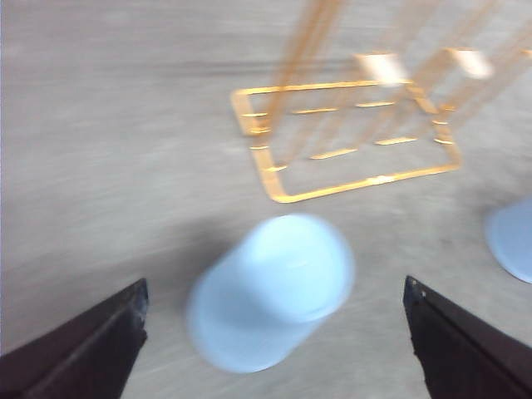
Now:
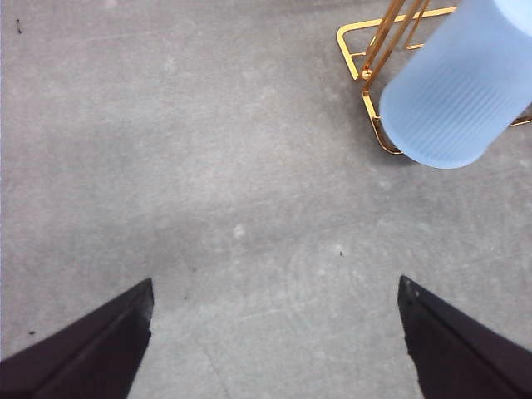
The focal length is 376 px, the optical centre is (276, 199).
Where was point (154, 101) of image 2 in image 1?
[45, 148]
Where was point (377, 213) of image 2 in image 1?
hidden
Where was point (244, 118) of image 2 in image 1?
[142, 167]
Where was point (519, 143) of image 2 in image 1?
[389, 194]
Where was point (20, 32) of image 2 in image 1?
out of view
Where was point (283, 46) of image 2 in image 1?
[184, 104]
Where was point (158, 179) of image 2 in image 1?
[43, 226]
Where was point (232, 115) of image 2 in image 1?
[129, 163]
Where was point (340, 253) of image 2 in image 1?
hidden
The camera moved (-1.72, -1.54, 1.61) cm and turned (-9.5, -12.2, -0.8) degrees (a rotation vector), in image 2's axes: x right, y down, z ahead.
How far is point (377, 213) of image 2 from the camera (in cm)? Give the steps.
Same point in image 1: hidden, so can't triangulate
Depth by eye ≈ 30.3 cm
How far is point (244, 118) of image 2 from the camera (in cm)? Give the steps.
Same point in image 1: (142, 167)
Lens distortion: small
Corrected for the turn = (142, 167) rotated by (9.5, 12.2, 0.8) degrees = (226, 105)
Disparity in x = 226 - 244 = -18 px
Pixels from centre = 226 - 276 = -50 px
Depth = (focal length · move right - pixels from centre · move ahead) / disparity = (376 · (-1.72) - (-50) · 1.61) / (-18) = (-646.72 - (-80.5)) / (-18) = -566.22 / (-18) = 31.5 cm
